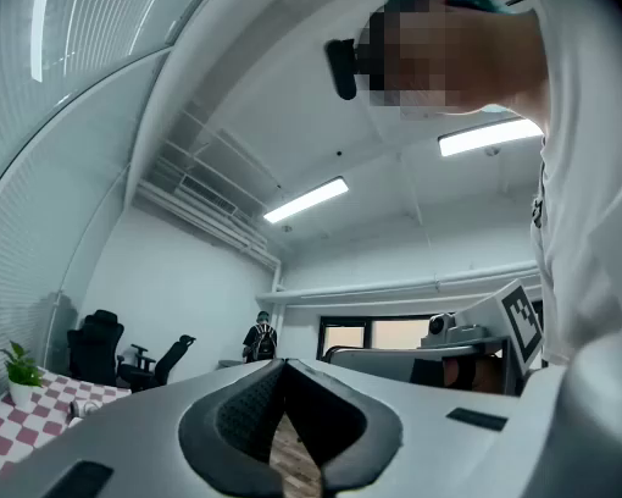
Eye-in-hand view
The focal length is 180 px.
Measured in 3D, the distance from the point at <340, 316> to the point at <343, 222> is 1.76 meters.
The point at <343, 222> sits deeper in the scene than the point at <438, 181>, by 1.02 meters.
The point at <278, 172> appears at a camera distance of 2.75 meters.
